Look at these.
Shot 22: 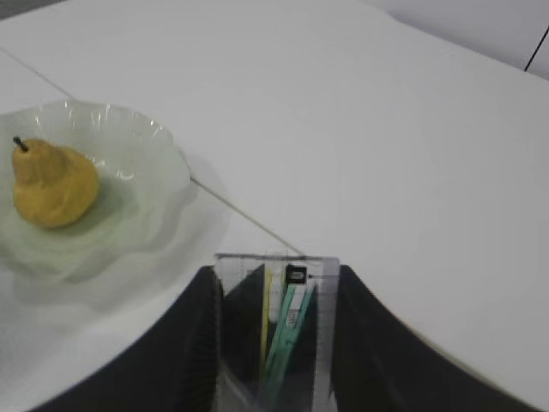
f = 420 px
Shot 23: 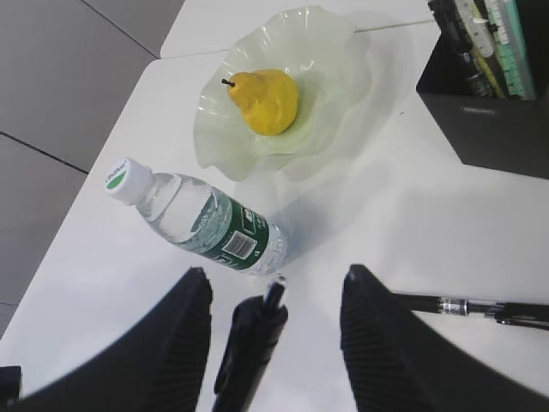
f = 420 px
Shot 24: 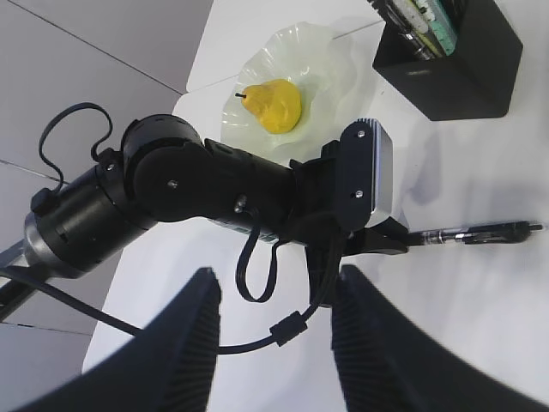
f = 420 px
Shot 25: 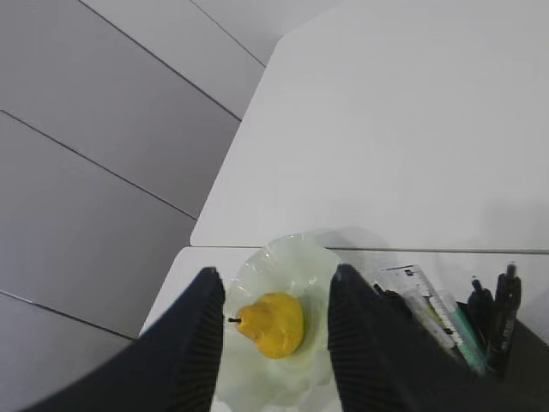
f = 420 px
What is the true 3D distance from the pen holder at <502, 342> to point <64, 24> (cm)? Around 138.5 cm.
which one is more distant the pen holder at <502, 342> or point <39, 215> Point <39, 215>.
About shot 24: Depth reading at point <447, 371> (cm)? Around 6.9 cm.
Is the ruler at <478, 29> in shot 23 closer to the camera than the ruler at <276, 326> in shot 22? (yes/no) No.
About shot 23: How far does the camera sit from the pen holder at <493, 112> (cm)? Around 24.9 cm.
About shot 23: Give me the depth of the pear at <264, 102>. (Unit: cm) Around 44.9 cm.
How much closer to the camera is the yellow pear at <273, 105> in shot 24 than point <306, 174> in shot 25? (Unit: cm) 15.0 cm.
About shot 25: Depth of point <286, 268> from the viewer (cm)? Around 56.6 cm.
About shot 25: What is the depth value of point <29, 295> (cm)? Around 112.5 cm.
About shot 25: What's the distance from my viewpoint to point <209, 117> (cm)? Around 153.7 cm.
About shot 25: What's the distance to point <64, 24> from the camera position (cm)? Around 125.3 cm.
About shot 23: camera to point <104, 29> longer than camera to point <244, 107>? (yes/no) Yes.
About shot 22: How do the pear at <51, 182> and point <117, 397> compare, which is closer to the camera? Point <117, 397>.
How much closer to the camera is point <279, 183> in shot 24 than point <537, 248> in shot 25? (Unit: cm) 4.9 cm.
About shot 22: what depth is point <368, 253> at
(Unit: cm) Around 42.1 cm.
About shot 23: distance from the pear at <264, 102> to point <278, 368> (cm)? Around 26.2 cm.
